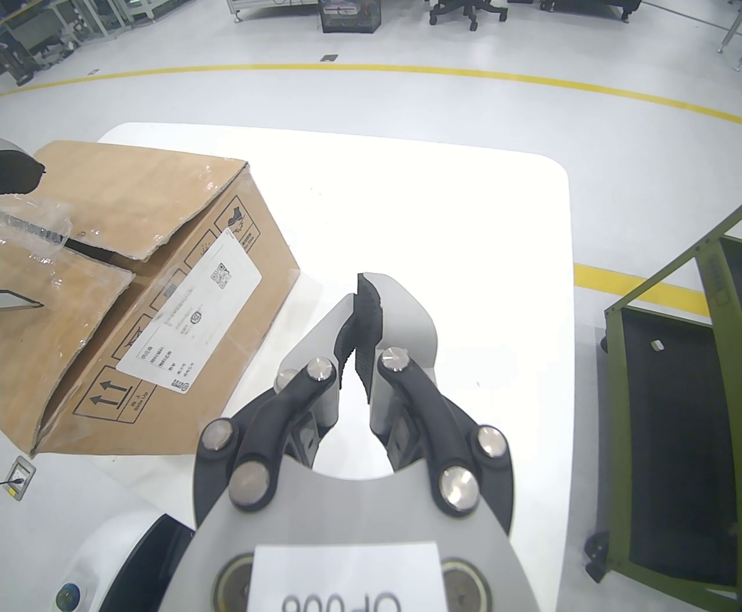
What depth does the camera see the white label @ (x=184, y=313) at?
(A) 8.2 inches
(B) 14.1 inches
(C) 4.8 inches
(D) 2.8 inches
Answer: A
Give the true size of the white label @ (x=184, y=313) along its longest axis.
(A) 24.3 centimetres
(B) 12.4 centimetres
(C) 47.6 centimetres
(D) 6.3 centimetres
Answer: B
